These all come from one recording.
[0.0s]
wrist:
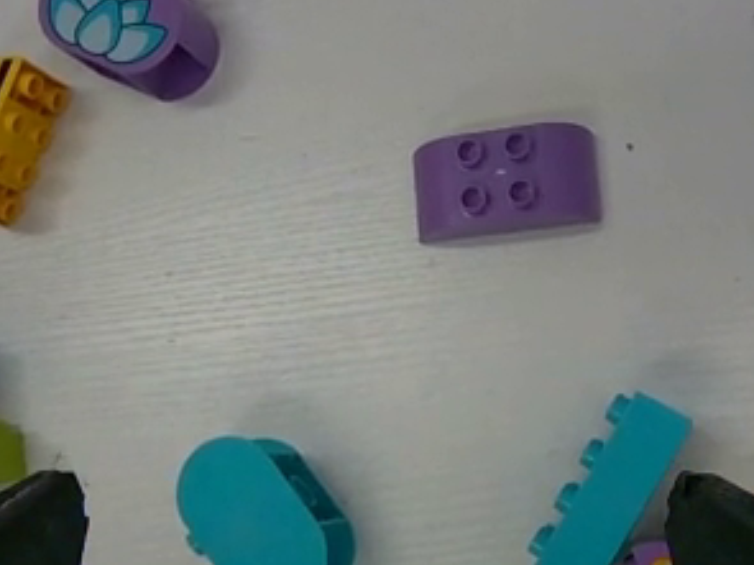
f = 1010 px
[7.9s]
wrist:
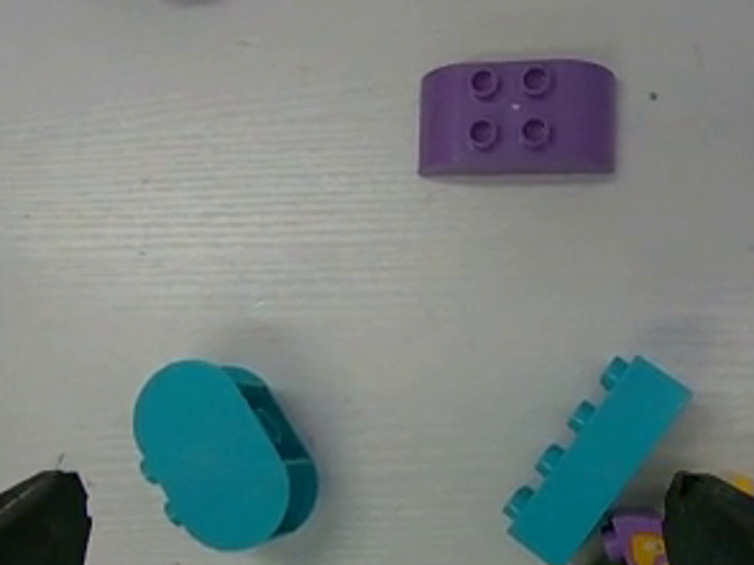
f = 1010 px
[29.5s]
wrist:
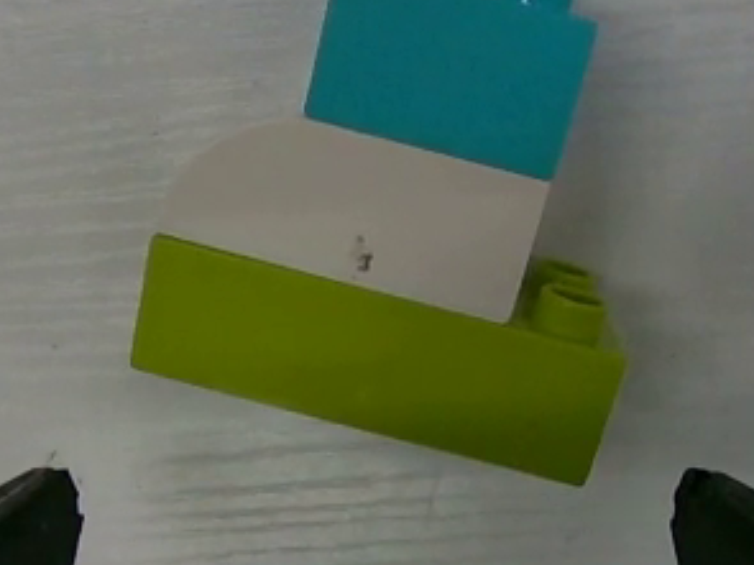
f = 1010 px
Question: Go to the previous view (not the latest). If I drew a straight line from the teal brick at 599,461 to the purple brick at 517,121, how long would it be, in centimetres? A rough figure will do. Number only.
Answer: 11

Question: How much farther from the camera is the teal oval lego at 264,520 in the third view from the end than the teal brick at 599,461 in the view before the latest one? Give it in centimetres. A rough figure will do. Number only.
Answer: 5

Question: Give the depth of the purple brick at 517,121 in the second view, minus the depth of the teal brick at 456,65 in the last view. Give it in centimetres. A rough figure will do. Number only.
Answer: 19

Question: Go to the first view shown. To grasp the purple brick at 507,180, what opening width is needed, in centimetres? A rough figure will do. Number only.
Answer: 3

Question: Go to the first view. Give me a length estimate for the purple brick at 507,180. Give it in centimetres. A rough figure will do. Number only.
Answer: 6

